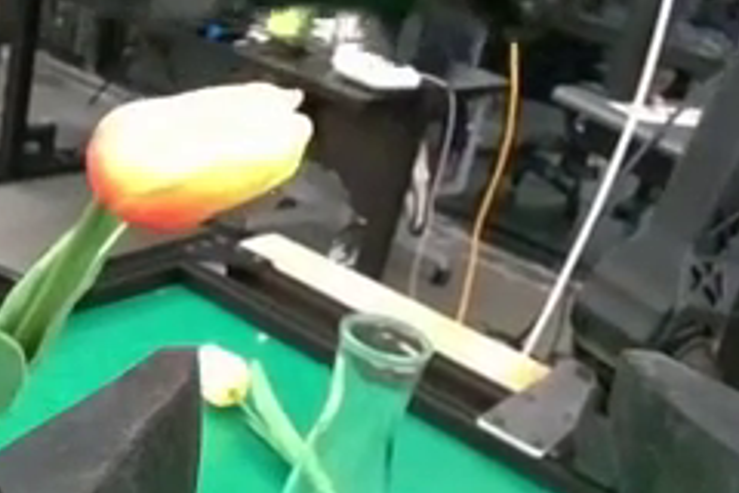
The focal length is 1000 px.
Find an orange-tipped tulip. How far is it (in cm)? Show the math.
Location: (204, 149)
Edges: (92, 177), (310, 139)
Size in pixels = sqrt((310 - 92)**2 + (177 - 139)**2) = 221 px
Physical size ~ 4.8 cm
Distance = focal length * physical size / size in pixels = 1000 * 4.8 / 221 = 21.7 cm
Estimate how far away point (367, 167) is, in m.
2.342
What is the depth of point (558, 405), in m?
0.723
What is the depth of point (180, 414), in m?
0.098
